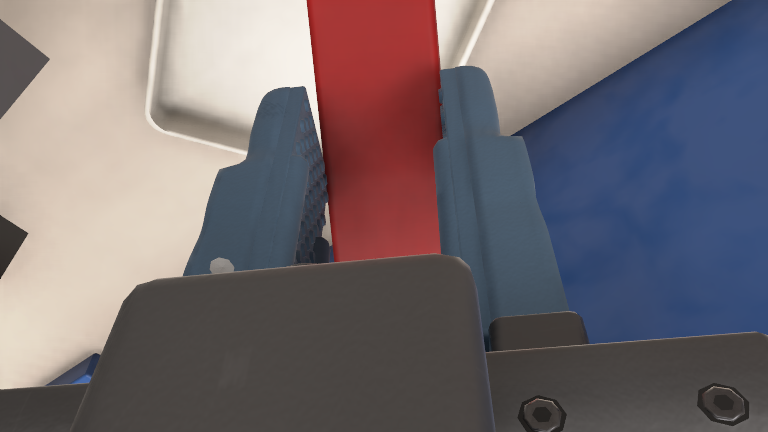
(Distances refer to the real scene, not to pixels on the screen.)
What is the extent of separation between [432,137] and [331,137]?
0.024 meters

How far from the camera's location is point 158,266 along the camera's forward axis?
1.203 ft

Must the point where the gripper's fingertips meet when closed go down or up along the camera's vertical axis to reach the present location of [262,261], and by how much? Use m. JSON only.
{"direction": "down", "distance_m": 0.028}

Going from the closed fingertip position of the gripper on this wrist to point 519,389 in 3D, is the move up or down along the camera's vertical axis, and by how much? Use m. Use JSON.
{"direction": "down", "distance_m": 0.039}

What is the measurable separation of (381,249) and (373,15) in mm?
55

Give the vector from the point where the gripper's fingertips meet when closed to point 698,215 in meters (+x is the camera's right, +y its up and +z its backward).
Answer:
(0.101, -0.021, -0.054)

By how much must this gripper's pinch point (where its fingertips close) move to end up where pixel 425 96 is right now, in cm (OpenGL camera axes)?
(1.1, 0.7, 0.2)

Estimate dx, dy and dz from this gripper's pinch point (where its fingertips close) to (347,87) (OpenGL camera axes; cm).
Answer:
(-0.8, 1.0, 0.0)

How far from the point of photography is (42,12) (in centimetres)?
27.1

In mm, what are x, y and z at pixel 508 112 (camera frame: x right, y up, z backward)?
(56, 47, -299)

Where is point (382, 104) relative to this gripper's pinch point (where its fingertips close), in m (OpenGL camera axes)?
(0.000, 0.006, 0.001)

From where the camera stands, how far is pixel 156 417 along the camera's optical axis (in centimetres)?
4.8

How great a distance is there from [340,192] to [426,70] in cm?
3.5

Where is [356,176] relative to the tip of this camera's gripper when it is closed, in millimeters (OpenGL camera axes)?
(-6, -11, -2)

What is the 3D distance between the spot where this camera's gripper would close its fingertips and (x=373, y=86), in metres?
0.010

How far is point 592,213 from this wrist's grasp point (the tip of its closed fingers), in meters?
0.117

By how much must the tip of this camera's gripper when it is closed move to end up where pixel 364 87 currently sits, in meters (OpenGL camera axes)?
(-0.004, 0.010, 0.001)

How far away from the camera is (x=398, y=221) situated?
6.27 inches

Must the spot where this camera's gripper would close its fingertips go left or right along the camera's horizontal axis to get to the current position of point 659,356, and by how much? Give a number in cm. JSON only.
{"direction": "right", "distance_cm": 3.0}

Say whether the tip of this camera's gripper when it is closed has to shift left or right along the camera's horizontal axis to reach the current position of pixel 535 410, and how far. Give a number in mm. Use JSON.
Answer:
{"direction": "right", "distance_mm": 16}
